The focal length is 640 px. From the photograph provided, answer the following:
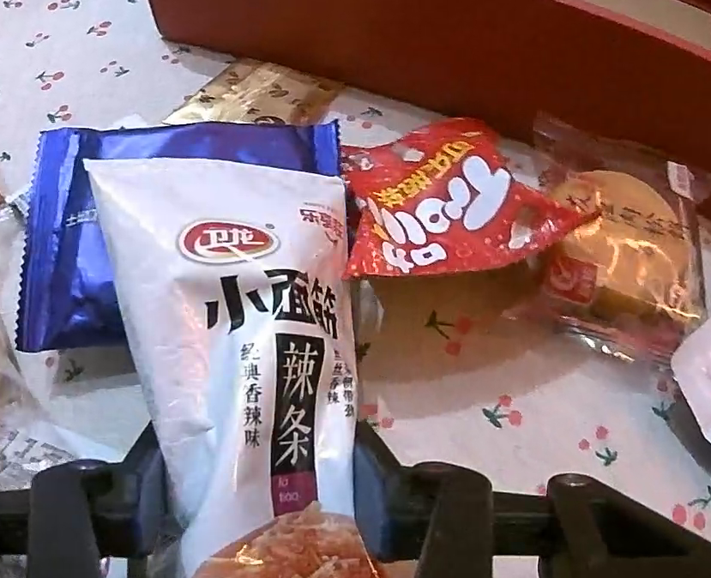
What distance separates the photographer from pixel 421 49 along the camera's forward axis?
23.1 centimetres

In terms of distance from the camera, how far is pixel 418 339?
202 mm

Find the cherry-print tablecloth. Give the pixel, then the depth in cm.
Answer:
[45, 35], 29.0 cm

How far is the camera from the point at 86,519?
73 millimetres

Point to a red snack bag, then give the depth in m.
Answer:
[430, 206], 0.202 m

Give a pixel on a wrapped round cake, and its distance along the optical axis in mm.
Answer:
(618,266), 192 mm

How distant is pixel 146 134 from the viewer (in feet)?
0.619

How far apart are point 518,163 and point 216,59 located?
0.141 m

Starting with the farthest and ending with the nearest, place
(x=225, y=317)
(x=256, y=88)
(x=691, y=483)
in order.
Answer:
(x=256, y=88)
(x=691, y=483)
(x=225, y=317)

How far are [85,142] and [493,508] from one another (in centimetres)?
16.8

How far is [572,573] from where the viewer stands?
2.69 inches

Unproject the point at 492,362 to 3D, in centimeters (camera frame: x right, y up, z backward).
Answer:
(4.4, -2.3, -19.8)

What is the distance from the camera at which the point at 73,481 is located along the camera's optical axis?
3.26 inches

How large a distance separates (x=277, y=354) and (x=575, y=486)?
0.201 feet

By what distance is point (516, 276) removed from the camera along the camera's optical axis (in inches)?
8.05

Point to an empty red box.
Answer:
(497,35)

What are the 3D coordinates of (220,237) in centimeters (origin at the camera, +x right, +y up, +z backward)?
(-2.7, 1.1, -12.9)

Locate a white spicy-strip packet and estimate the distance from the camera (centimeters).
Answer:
(241, 327), 12.3 centimeters

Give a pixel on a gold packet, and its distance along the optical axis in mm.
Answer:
(252, 95), 239 mm

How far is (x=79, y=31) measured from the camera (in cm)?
28.9

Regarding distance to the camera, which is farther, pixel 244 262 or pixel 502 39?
pixel 502 39

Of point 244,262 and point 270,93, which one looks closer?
point 244,262

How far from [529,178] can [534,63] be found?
4.5 cm
